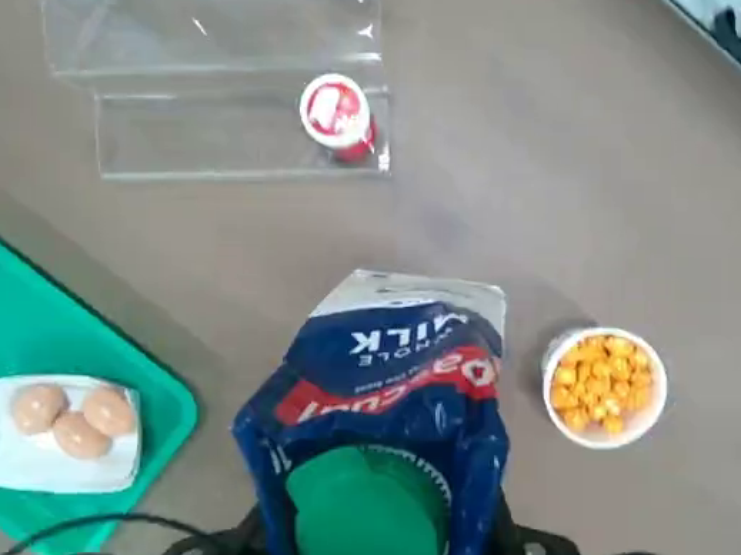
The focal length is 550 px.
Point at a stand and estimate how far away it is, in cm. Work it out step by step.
Location: (212, 73)
Edge pixels: (50, 69), (384, 69)
Size in the image = 384 - 50 = 334 px
Actual size ≈ 34.0 cm
Distance from the camera = focal length * actual size / size in the image = 550 * 34.0 / 334 = 56.0 cm
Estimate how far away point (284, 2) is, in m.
0.543
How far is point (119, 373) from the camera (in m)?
0.595
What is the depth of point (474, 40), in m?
0.544
